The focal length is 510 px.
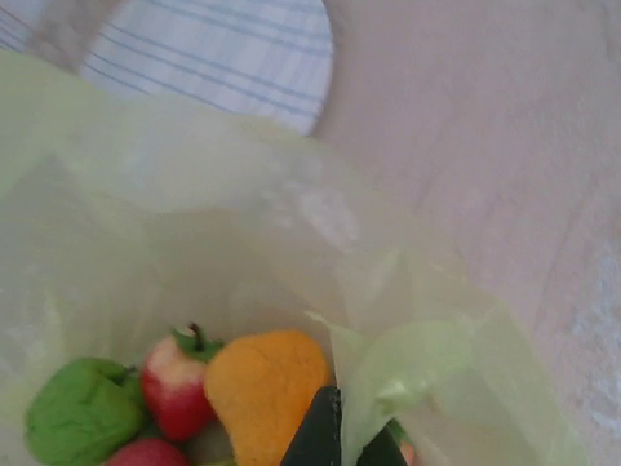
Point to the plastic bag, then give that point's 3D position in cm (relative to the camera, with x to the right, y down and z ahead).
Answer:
(471, 369), at (9.4, 8.0, 28.8)

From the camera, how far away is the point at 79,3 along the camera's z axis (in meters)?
0.525

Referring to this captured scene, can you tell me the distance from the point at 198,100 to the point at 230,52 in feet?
0.158

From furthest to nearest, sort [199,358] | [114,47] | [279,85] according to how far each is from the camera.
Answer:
[114,47] → [279,85] → [199,358]

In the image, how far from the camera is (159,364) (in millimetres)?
321

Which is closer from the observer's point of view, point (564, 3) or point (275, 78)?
point (564, 3)

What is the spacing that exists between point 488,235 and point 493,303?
0.140ft

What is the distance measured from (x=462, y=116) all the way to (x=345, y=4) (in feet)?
0.461

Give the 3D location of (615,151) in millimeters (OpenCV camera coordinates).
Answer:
(184, -49, 292)

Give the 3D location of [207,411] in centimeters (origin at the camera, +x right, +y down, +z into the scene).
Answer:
(-6.4, 11.1, 31.7)

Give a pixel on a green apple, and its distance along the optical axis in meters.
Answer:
(85,413), 0.315 meters

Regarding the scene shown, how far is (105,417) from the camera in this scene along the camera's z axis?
0.318 m

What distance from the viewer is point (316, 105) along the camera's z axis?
37.4 centimetres

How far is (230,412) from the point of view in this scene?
27.6 cm

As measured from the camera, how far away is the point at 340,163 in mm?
360

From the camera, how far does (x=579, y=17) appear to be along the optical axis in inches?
12.64

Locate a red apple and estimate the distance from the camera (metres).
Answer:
(177, 384), 0.312 metres

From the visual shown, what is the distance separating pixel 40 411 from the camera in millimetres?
323

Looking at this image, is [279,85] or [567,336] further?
[279,85]

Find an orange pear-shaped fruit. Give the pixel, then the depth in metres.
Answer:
[266,400], 0.269 metres

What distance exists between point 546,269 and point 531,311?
0.089ft
